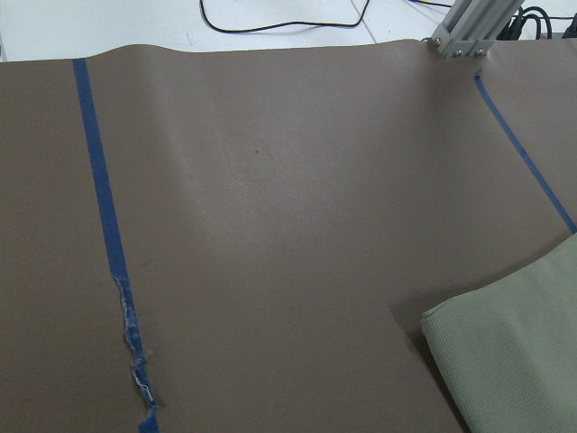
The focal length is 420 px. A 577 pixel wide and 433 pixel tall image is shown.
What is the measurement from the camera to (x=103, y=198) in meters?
0.294

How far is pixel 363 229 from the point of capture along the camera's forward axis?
0.336 meters

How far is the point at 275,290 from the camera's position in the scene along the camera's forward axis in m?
0.293

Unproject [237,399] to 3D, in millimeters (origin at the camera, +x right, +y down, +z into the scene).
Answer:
(-31, 109, 254)

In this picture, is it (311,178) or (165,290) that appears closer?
(165,290)

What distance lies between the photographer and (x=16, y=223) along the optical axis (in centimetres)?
27.1

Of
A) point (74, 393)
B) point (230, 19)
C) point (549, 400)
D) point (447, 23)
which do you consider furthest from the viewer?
point (230, 19)

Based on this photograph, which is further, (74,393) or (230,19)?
(230,19)

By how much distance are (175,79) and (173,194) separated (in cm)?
11.5

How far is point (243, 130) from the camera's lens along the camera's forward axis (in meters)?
0.353

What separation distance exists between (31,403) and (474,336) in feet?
0.957

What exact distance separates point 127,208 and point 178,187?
40mm

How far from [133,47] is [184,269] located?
0.211 meters

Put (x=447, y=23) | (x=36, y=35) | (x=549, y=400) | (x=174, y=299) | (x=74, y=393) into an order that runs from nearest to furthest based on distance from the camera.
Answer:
(x=74, y=393), (x=174, y=299), (x=549, y=400), (x=447, y=23), (x=36, y=35)

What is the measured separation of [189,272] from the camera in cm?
28.4

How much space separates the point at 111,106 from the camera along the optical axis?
13.05 inches

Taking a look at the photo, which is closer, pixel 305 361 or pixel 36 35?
pixel 305 361

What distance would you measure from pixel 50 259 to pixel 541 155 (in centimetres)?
45.7

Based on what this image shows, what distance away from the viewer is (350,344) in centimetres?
28.8

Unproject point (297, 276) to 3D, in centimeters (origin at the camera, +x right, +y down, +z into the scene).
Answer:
(0.6, 4.1, 30.2)

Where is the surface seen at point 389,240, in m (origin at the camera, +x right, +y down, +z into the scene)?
(0.081, 0.017, 0.337)

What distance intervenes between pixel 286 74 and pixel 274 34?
0.222 metres

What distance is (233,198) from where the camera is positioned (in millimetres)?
320
